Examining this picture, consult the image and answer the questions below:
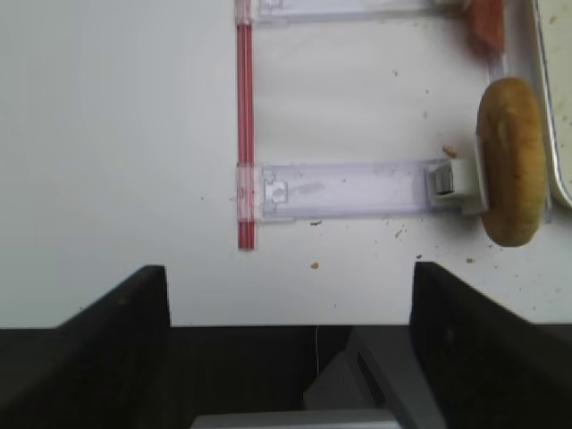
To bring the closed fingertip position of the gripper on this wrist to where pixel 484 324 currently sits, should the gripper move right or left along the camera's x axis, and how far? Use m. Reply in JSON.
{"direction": "right", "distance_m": 0.036}

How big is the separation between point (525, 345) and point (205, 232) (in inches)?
8.92

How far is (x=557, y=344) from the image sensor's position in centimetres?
7.6

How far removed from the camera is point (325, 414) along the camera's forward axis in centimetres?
25.5

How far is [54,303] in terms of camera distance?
0.28 metres

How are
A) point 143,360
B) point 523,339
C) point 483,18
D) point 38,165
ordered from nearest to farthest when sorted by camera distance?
point 523,339 → point 143,360 → point 483,18 → point 38,165

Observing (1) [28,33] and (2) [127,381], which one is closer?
(2) [127,381]

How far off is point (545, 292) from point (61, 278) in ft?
0.99

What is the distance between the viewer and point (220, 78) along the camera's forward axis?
0.972 feet

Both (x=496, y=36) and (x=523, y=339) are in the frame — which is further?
(x=496, y=36)

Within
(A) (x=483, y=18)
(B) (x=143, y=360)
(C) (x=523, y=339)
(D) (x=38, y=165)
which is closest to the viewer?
(C) (x=523, y=339)

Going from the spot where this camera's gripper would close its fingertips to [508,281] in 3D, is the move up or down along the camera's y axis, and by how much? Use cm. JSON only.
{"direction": "down", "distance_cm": 2.6}

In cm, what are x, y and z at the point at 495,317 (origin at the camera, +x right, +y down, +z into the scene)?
(4.1, 2.4, 8.6)

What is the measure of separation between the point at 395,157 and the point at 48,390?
25.0cm

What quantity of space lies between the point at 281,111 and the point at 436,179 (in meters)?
0.11

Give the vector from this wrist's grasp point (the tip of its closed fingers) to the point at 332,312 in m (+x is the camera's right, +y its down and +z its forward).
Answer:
(0.027, 0.046, 0.153)

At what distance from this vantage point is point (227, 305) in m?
0.28

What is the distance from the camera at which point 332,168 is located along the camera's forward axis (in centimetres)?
28.4

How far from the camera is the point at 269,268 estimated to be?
27.8cm

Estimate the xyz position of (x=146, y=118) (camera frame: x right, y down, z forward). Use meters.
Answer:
(-0.094, -0.051, 0.294)

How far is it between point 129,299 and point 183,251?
7.43 inches

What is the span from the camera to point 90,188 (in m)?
0.29

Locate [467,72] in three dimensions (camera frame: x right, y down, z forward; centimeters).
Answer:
(11.9, -8.0, 29.1)

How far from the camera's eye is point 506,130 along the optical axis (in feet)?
0.66

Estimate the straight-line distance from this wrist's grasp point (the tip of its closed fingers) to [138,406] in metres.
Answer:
0.04

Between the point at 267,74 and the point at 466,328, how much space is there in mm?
239

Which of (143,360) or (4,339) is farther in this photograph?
(4,339)
